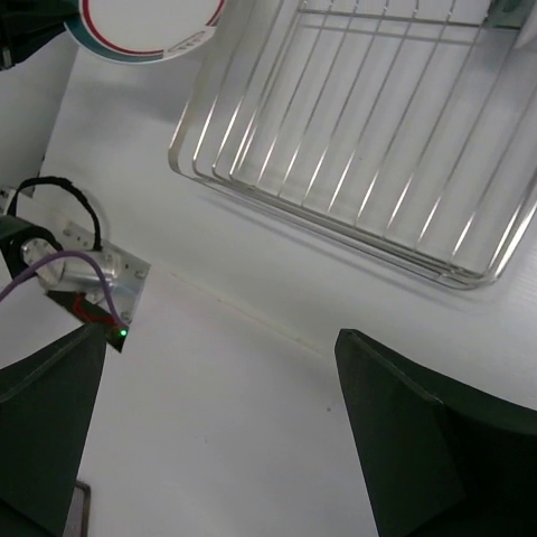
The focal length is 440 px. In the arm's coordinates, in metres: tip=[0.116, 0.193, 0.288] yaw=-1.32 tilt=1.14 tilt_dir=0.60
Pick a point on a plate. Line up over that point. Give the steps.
Plate: pixel (121, 30)
Going straight down, the gripper lands at: (421, 342)
Error right in the image ≈ -0.215 m
Error up in the image ≈ 0.305 m
Image right, in the arm's axes = (cos(yaw), sin(yaw)) = (cos(-1.32), sin(-1.32)) = (0.248, -0.969)
Image up, in the arm's axes = (-sin(yaw), cos(yaw)) = (0.969, 0.248)
Move = error right × image right + error up × image up = -0.215 × (0.248, -0.969) + 0.305 × (0.969, 0.248) = (0.242, 0.284) m
Target = tip + move = (0.116, 0.193) + (0.242, 0.284) = (0.358, 0.477) m
Distance to move = √(0.242² + 0.284²) = 0.373 m
Lined up before moving (within 0.02 m)? 0.373 ≥ 0.02, so no
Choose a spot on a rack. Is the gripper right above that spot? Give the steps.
Rack: pixel (394, 128)
Going straight down, the gripper lands at: (421, 342)
Error right in the image ≈ -0.007 m
Error up in the image ≈ 0.203 m
Image right, in the arm's axes = (cos(yaw), sin(yaw)) = (cos(-1.32), sin(-1.32)) = (0.248, -0.969)
Image up, in the arm's axes = (-sin(yaw), cos(yaw)) = (0.969, 0.248)
Move = error right × image right + error up × image up = -0.007 × (0.248, -0.969) + 0.203 × (0.969, 0.248) = (0.195, 0.057) m
Target = tip + move = (0.116, 0.193) + (0.195, 0.057) = (0.311, 0.250) m
Distance to move = √(0.195² + 0.057²) = 0.203 m
Lined up (within 0.02 m)? 0.203 ≥ 0.02, so no
